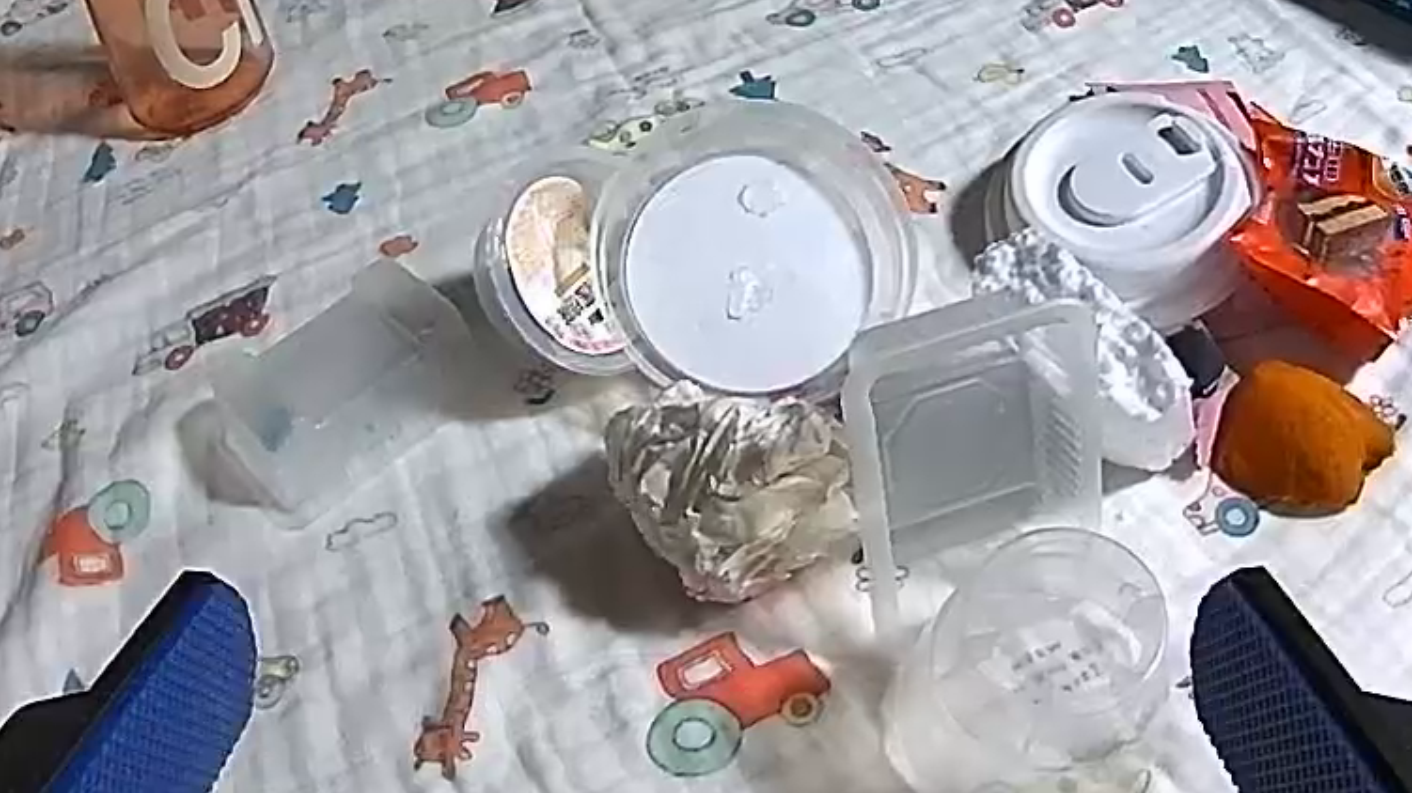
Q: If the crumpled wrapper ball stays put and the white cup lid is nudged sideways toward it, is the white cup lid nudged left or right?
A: left
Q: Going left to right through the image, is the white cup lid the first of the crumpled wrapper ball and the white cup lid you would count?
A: no
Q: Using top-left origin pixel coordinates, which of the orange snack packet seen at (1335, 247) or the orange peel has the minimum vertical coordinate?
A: the orange snack packet
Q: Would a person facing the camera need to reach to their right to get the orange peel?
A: no
